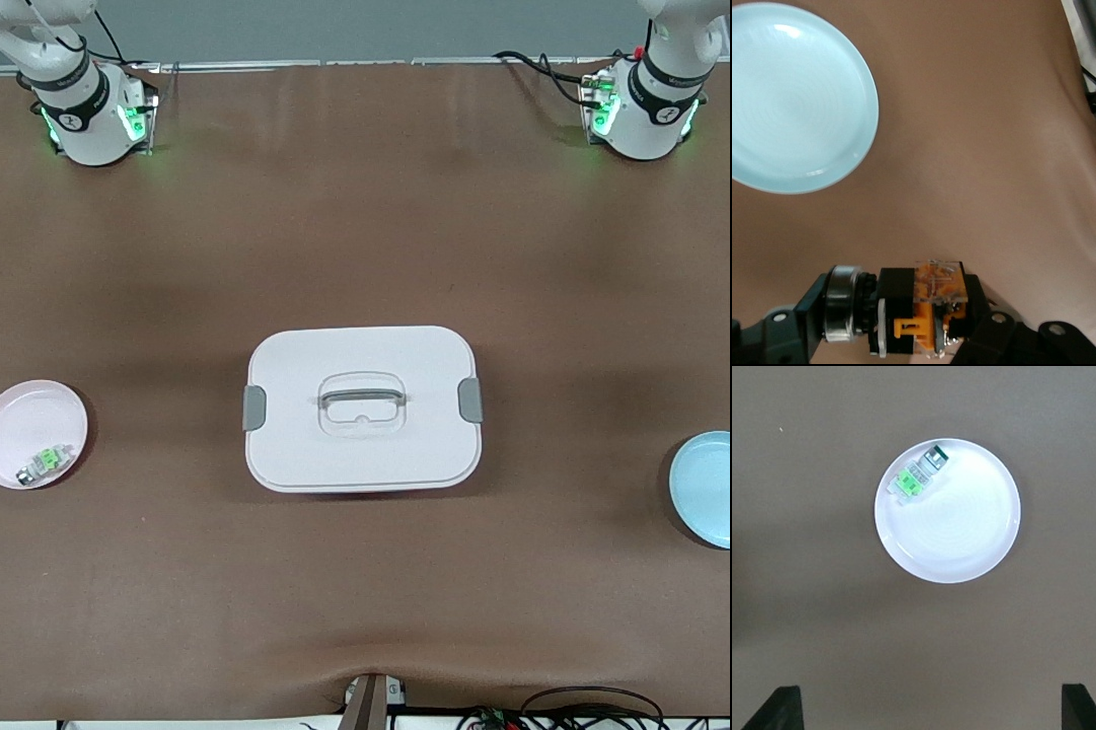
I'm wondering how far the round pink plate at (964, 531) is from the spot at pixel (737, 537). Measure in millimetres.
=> 303 mm
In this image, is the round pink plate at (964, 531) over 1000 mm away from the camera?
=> nope
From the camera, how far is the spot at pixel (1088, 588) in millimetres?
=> 570 mm
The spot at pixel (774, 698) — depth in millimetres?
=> 150 mm
